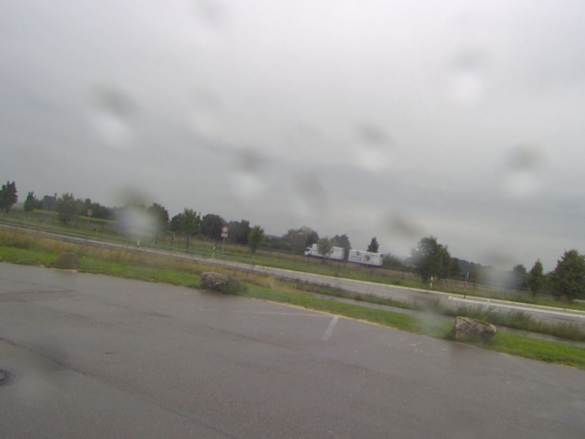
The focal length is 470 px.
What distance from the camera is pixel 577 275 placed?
46.6 m

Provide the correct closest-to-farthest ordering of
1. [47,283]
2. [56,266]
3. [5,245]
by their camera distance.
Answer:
[47,283] < [56,266] < [5,245]

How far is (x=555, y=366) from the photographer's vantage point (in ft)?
25.3

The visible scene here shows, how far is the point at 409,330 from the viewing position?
32.5 ft

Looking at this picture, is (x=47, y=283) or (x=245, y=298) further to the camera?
(x=245, y=298)

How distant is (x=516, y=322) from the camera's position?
20.8 m

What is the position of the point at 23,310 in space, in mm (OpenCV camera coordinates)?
(-4269, 1409, 7679)

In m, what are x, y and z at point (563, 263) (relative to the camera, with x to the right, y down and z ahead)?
(28.41, 4.44, 47.12)

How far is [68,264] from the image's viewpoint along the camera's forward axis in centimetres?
1367

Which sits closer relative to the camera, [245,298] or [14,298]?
[14,298]

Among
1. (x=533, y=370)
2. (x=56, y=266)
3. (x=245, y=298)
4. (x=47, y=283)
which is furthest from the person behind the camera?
(x=56, y=266)

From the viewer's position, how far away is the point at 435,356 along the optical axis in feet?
24.4

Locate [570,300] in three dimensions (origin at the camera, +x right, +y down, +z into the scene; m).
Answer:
(28.77, 8.01, 46.24)

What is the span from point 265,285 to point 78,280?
635 centimetres

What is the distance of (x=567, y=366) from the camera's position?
7.93 meters

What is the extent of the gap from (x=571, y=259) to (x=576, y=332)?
104ft

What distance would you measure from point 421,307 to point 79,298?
17.7 m

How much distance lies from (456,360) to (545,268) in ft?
201

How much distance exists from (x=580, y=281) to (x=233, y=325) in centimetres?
4919

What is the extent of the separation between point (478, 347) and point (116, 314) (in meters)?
6.76

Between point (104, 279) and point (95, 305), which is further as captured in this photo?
point (104, 279)

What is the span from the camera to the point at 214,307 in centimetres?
994

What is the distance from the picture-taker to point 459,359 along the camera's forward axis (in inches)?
291
